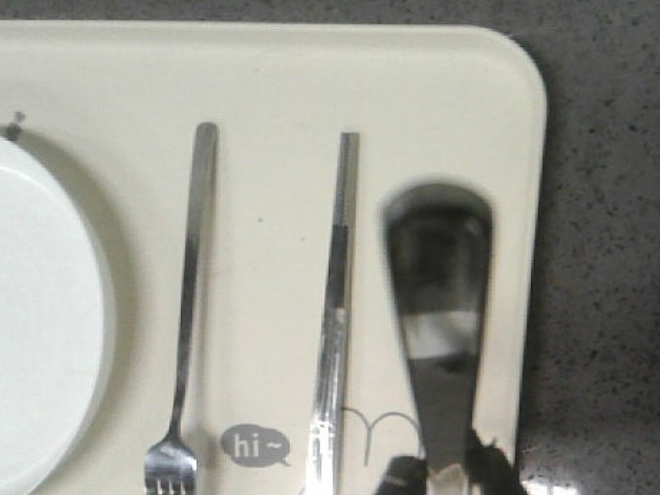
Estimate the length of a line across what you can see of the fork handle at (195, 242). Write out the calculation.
Physical span ~ 13.8 cm
Edges: (176, 434), (207, 122)
Span in pixels = sqrt((207 - 176)**2 + (434 - 122)**2) = 314 px
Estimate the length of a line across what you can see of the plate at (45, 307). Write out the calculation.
Physical span ~ 13.5 cm
Edges: (45, 168), (45, 477)
Span in pixels = 477 - 168 = 309 px
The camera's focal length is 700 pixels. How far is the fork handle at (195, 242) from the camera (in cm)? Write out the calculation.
Depth = focal length * physical span / span in pixels = 700 * 13.8 / 314 = 30.8 cm
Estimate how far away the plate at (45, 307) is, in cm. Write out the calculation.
Depth = focal length * physical span / span in pixels = 700 * 13.5 / 309 = 30.6 cm
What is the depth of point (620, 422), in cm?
27.6
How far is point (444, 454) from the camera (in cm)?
10.9
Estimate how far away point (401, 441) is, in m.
0.292
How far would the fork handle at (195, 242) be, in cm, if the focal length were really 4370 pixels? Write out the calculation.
Depth = focal length * physical span / span in pixels = 4370 * 13.8 / 314 = 192.1 cm
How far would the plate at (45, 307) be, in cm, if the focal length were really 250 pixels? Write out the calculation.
Depth = focal length * physical span / span in pixels = 250 * 13.5 / 309 = 10.9 cm
